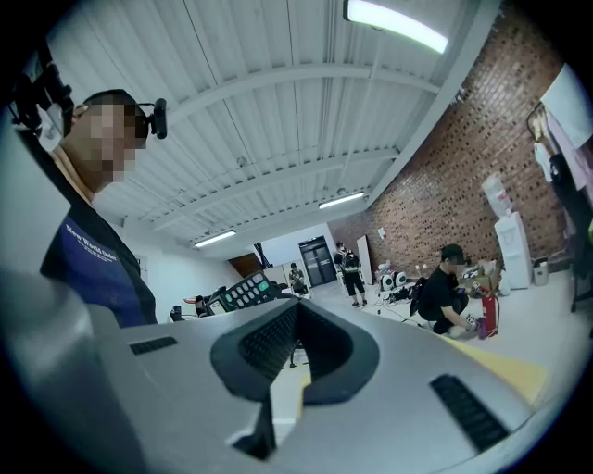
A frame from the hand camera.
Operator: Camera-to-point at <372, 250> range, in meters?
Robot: 4.55 meters.
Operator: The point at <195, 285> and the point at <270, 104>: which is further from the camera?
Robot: The point at <195, 285>.
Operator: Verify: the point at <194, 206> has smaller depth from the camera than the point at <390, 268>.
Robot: Yes.
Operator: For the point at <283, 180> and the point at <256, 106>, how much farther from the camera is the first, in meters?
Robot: 1.12 meters.
